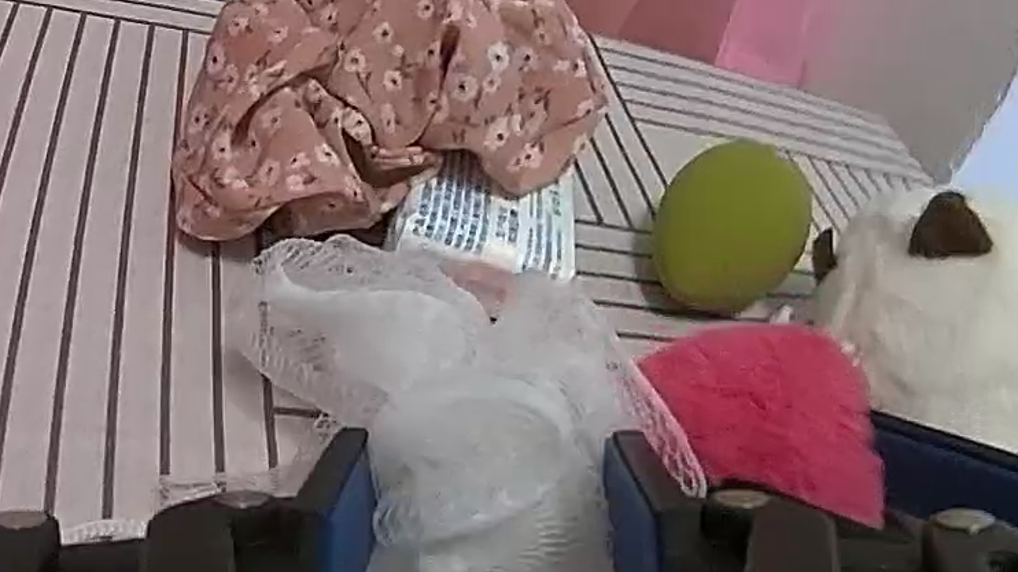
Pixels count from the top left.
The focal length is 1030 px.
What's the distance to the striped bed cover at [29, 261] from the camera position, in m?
Along the camera's viewing axis, the striped bed cover at [29, 261] is 0.198m out.
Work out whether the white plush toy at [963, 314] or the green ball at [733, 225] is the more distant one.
Given the white plush toy at [963, 314] and the green ball at [733, 225], the farther one from the lens is the green ball.
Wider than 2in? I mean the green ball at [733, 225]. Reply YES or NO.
NO
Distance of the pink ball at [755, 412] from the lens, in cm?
The estimated depth of the pink ball at [755, 412] from the camera is 18.6cm.
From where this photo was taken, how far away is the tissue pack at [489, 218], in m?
Relative to the camera, the tissue pack at [489, 218] sits at a depth of 0.228m.
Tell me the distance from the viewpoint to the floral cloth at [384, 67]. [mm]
Seen from the camera, the floral cloth at [384, 67] lies at a depth of 220mm.
